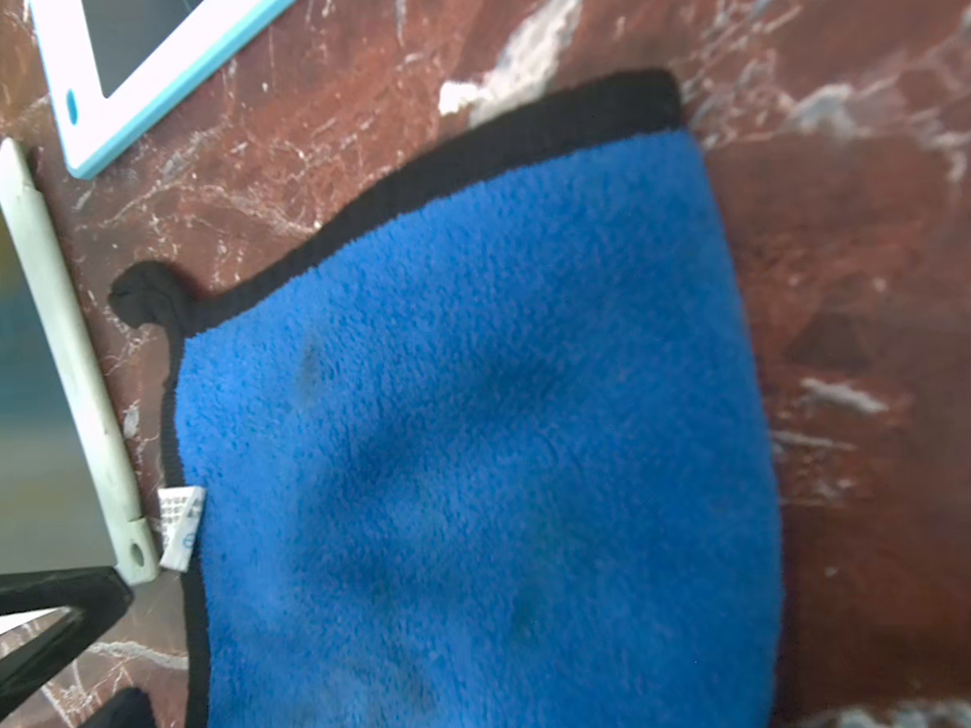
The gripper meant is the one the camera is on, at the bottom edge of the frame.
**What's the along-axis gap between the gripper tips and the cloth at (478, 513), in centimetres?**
2.0 centimetres in the pointing direction.

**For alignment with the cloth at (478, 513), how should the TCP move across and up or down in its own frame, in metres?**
The gripper should go 0.010 metres right and 0.025 metres up.

